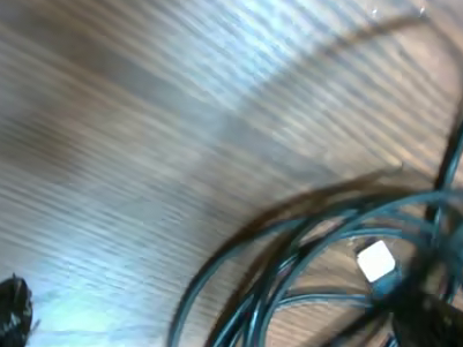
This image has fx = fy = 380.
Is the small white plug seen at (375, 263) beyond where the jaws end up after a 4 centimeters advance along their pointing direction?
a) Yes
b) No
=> a
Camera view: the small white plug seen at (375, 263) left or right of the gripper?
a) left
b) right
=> b
